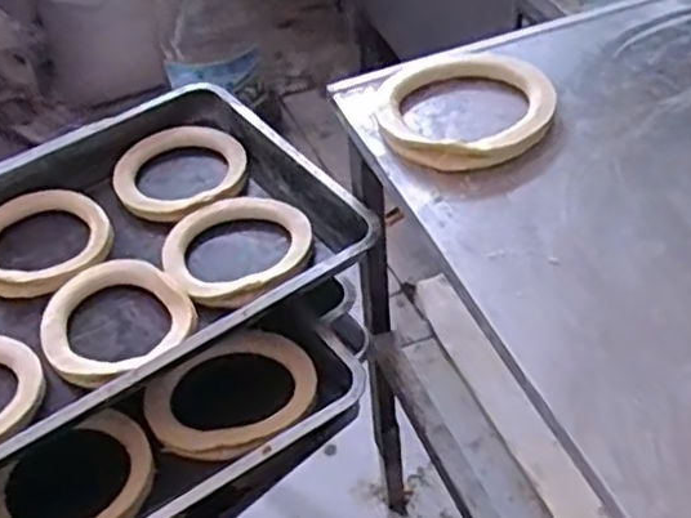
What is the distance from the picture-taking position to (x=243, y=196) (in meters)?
1.015

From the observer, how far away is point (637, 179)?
0.724 meters

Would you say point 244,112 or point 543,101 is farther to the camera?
point 244,112

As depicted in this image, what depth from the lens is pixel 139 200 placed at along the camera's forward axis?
0.965m

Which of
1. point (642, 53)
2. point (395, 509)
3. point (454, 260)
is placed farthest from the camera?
point (395, 509)

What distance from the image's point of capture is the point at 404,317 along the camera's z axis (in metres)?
1.899

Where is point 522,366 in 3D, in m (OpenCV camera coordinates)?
(0.124, 0.075, 0.583)

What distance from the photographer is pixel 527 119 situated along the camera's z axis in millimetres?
782

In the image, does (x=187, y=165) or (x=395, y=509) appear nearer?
(x=187, y=165)

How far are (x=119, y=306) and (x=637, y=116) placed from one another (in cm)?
56.1

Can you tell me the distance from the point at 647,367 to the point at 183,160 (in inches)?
27.57

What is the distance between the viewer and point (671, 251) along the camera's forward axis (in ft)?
2.146

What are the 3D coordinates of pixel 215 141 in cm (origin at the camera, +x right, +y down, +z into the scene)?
(-17.4, -15.8, 109.4)

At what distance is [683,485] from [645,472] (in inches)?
0.89

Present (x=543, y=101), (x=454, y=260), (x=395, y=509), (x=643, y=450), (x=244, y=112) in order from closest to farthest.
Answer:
(x=643, y=450) → (x=454, y=260) → (x=543, y=101) → (x=244, y=112) → (x=395, y=509)

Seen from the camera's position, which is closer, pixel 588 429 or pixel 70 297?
pixel 588 429

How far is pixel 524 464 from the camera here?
91.0 cm

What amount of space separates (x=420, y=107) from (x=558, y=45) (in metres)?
0.185

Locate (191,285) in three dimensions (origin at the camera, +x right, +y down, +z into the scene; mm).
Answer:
(-167, 29, 882)

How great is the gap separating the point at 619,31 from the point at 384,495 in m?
0.877

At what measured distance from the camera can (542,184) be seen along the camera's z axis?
731 millimetres

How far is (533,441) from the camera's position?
0.921m

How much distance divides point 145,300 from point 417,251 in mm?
1064
